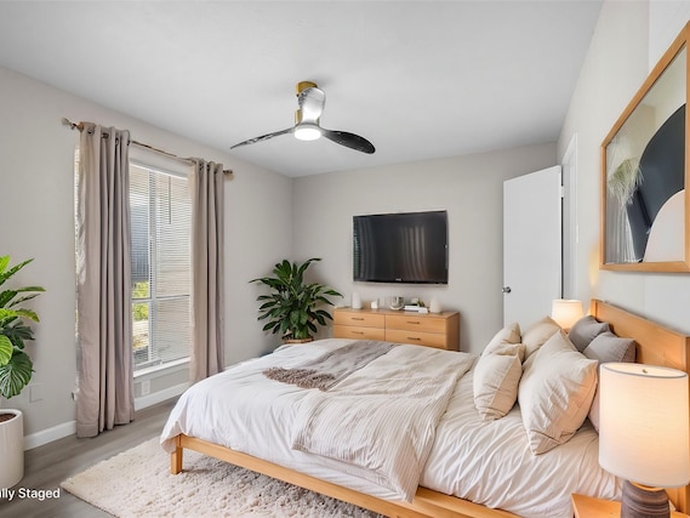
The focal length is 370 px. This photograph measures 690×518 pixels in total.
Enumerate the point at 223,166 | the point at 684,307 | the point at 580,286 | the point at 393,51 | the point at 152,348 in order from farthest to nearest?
the point at 223,166 → the point at 152,348 → the point at 580,286 → the point at 393,51 → the point at 684,307

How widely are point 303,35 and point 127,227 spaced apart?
6.87 ft

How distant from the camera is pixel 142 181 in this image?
11.2 feet

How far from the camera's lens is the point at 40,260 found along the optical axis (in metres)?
2.57

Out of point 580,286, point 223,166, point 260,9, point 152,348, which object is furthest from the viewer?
point 223,166

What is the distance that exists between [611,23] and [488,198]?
253 cm

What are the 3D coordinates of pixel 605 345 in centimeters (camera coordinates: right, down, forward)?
(106, 35, 154)

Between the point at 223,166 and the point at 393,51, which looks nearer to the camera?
the point at 393,51

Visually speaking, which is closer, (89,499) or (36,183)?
(89,499)

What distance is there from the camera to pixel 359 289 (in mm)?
4943

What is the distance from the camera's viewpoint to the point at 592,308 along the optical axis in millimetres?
2110

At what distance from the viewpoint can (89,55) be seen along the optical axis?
7.35 ft

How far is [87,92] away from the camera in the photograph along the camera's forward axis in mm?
2720

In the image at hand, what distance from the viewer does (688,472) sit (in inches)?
36.3

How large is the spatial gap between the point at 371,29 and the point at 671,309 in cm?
187

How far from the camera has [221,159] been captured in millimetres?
4134

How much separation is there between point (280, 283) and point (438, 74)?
3.06 metres

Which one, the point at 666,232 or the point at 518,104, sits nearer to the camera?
the point at 666,232

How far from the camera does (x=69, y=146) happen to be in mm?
2743

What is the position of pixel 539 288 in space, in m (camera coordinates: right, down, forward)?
(1.79, 0.27, 3.46)

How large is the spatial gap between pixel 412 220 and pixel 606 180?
2779 mm

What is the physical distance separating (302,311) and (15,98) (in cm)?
324

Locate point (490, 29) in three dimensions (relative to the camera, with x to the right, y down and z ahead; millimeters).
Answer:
(792, -1251, 2042)
